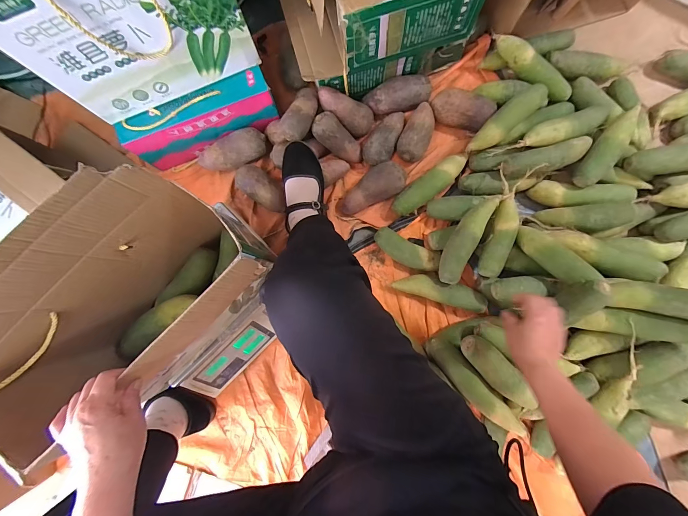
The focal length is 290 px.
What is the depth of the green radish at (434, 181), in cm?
68.5
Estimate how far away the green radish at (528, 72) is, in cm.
69.7
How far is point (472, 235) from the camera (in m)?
0.61
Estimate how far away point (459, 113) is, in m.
0.66
